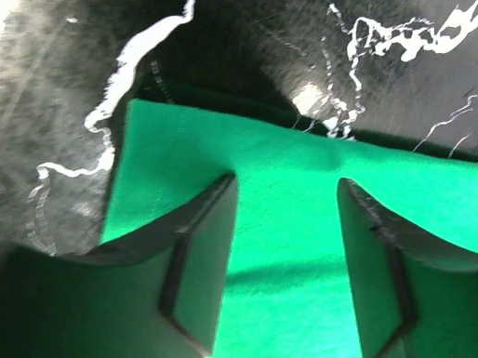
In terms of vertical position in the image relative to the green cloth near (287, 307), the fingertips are further up.
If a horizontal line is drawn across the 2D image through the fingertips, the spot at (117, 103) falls above it.
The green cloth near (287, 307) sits 10 centimeters from the gripper's fingertips.
